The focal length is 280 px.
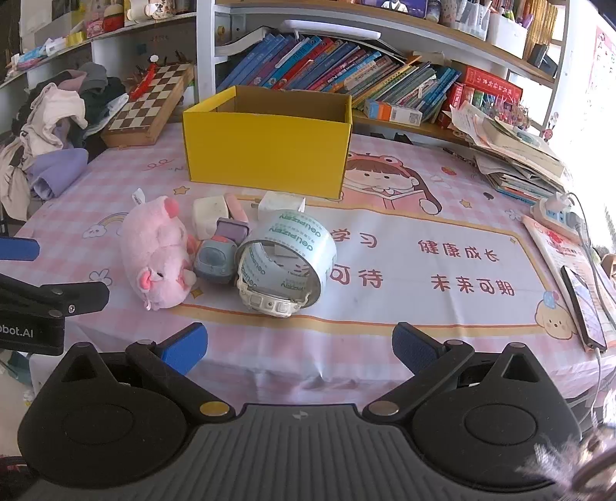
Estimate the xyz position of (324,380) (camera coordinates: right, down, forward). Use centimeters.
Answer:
(2.3, 10.4, 22.7)

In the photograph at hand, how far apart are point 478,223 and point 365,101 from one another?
0.448 metres

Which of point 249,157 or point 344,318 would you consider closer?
point 344,318

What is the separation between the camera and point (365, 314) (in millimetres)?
276

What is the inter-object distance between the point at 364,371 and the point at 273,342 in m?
0.083

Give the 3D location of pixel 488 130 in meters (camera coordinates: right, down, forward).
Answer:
(0.447, -0.296, 0.517)

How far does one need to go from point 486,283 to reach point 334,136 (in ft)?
0.913

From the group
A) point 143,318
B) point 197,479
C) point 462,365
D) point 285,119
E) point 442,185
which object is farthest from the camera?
point 442,185

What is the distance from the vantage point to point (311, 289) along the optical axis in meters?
0.247

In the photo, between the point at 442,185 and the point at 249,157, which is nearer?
the point at 249,157

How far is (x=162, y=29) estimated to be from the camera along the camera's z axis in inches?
27.43

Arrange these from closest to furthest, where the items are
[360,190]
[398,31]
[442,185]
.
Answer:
[360,190] → [442,185] → [398,31]

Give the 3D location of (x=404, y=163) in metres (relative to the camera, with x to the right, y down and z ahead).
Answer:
(0.223, -0.193, 0.550)

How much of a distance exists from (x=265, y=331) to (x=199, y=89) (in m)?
0.635

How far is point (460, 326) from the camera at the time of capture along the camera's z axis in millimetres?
268

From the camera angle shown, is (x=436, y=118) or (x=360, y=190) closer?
(x=360, y=190)

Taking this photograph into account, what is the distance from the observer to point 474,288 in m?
0.310

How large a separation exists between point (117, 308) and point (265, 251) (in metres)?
0.170

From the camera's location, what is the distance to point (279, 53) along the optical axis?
608mm

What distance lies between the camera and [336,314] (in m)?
0.273

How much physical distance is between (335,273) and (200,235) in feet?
0.542

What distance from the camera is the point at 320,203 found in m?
0.409

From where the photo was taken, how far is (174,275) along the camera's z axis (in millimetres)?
238
